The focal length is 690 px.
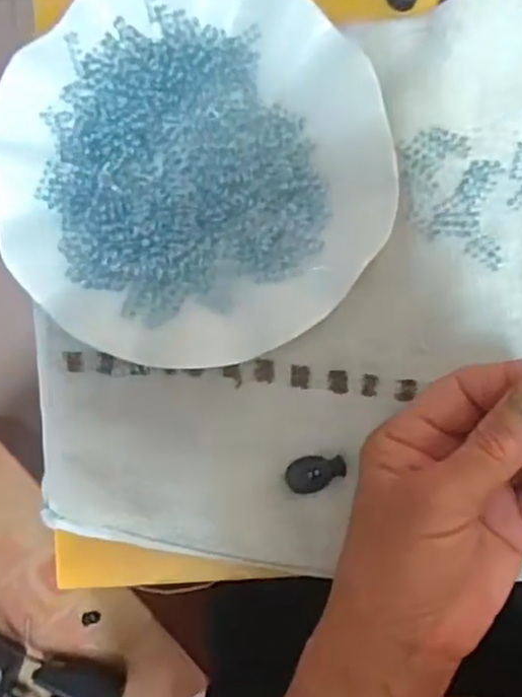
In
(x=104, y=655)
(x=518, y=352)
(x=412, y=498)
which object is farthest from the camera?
(x=104, y=655)

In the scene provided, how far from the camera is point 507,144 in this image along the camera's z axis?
1.095 feet

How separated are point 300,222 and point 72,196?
108mm

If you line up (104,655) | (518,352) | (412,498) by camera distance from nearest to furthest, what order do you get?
(412,498), (518,352), (104,655)

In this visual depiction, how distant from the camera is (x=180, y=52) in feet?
1.101

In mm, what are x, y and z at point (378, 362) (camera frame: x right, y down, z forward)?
(57, 7, 331)

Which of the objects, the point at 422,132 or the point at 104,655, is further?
the point at 104,655

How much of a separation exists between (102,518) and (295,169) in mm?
190

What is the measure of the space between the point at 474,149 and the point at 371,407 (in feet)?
0.439

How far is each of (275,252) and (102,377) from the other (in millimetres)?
103

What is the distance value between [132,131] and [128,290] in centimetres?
7.6

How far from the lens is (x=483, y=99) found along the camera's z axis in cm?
33.4

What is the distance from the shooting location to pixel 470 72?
13.09 inches

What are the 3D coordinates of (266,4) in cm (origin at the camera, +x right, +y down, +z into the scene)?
(0.3, -16.1, 33.2)

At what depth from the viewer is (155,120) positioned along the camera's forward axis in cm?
33.5

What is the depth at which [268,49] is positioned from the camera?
0.335m

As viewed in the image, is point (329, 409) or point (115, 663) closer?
point (329, 409)

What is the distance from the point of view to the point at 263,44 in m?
0.335

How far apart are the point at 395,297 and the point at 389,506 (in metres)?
0.113

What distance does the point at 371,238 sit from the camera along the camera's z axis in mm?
317

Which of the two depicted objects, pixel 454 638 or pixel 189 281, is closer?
pixel 454 638

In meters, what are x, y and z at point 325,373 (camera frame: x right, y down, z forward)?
(0.031, 0.012, 0.333)

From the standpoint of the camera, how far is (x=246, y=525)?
32.7cm
